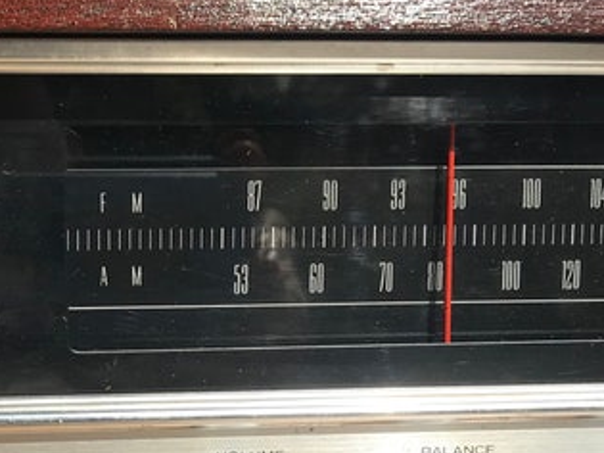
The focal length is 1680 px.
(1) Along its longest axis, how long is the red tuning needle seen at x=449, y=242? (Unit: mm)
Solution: 40
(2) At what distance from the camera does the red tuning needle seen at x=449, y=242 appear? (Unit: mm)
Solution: 311
